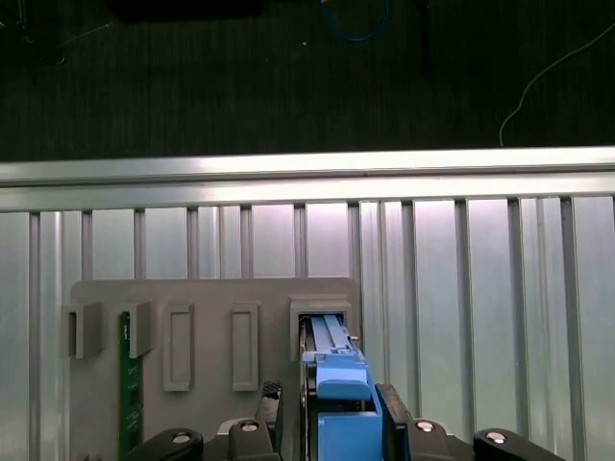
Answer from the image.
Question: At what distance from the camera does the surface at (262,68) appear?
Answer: 108.9 centimetres

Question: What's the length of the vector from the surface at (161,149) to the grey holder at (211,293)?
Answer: 92.8 centimetres

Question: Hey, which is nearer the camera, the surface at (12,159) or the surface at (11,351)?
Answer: the surface at (11,351)

